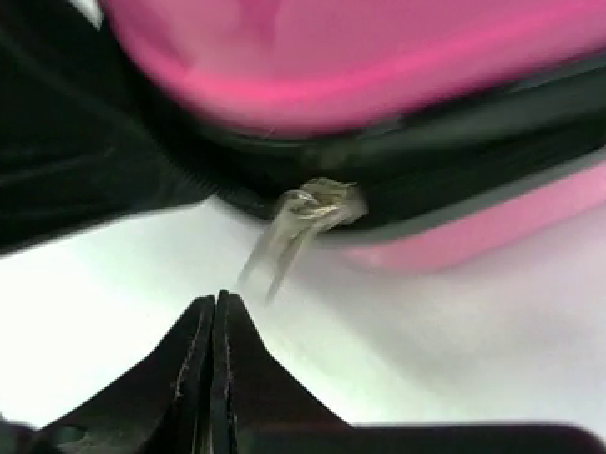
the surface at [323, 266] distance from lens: 27.9 cm
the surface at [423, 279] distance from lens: 26.1 cm
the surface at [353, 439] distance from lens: 3.4 cm
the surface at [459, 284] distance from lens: 25.6 cm
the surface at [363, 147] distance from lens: 14.2 cm
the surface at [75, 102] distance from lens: 15.7 cm
